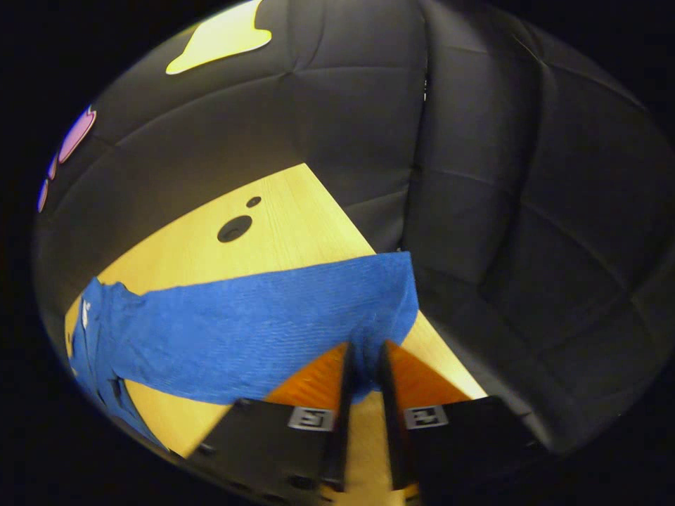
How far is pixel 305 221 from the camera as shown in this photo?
266 millimetres

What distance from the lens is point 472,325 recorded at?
498mm

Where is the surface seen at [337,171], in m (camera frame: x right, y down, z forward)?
(-0.004, -0.197, 0.456)

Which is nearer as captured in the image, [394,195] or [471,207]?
[471,207]

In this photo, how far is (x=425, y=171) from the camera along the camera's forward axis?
486 millimetres

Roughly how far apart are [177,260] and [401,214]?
1.894 ft

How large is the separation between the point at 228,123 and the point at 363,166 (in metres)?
0.306

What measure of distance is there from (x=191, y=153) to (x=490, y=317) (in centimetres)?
80.8

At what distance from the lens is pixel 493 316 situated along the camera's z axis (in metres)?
0.487

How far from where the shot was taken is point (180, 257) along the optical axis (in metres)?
0.275

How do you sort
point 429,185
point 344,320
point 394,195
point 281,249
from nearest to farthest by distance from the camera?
point 344,320
point 281,249
point 429,185
point 394,195

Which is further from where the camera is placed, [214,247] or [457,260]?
[457,260]

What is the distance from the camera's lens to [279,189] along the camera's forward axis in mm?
343

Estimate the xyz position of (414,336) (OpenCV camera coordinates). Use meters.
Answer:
(0.056, 0.070, 0.149)

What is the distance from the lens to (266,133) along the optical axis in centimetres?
33.3

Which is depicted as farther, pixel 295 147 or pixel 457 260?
pixel 457 260

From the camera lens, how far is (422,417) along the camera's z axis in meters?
0.055

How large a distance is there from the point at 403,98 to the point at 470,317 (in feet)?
2.100

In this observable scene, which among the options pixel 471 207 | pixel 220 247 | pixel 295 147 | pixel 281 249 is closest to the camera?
pixel 281 249

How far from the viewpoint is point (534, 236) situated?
33.3 cm

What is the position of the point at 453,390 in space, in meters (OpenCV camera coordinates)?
(0.050, 0.070, 0.073)

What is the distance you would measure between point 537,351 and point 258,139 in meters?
0.847

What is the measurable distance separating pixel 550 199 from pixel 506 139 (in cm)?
16.1
